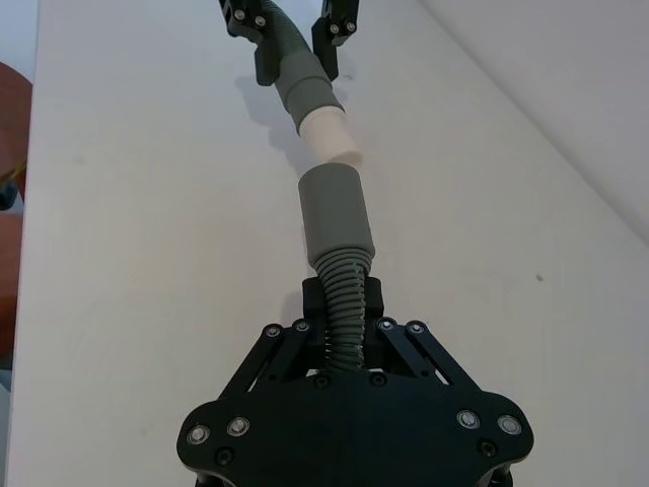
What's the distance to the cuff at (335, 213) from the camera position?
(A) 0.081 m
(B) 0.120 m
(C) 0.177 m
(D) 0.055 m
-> (C)
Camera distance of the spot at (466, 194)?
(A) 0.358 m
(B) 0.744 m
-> (A)
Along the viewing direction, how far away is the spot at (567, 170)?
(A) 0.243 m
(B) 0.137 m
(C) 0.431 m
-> (C)
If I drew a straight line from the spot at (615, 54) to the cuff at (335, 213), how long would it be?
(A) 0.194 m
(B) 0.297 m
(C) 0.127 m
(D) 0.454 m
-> (D)
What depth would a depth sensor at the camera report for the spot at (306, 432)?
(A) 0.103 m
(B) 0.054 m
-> (A)
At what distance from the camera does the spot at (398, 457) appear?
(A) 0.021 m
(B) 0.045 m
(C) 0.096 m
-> (C)
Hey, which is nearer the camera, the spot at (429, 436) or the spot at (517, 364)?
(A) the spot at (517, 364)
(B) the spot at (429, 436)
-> (B)
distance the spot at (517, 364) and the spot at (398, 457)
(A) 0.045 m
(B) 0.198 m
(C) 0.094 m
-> (B)
